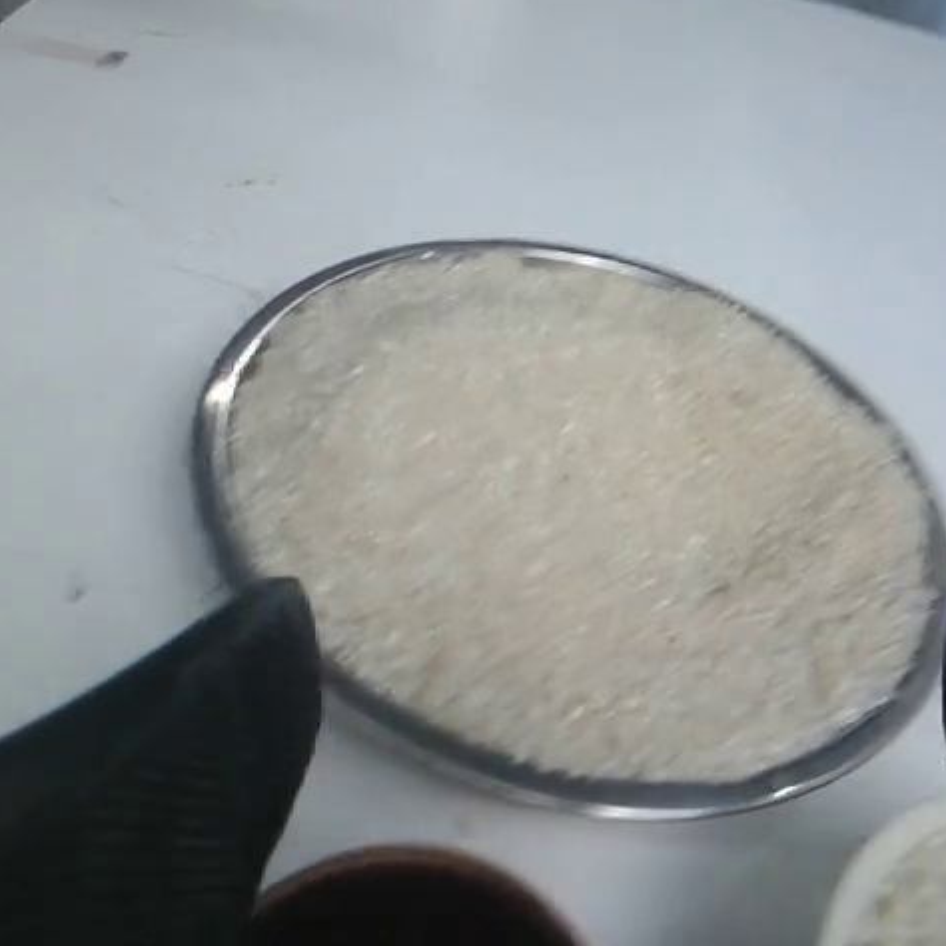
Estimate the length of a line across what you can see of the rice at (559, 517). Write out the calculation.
True size ≈ 20.7 cm
Opposite edges: (232, 444), (931, 600)
Size in pixels = √((931 − 232)² + (600 − 444)²) = 716 px
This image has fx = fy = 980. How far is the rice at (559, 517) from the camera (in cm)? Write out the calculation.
Depth = focal length × true size / size in pixels = 980 × 20.7 / 716 = 28.3 cm
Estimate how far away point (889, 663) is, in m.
0.278
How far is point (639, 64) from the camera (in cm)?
69.1
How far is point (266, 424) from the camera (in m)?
0.268
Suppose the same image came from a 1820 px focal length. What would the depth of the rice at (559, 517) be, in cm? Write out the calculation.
Depth = focal length × true size / size in pixels = 1820 × 20.7 / 716 = 52.6 cm
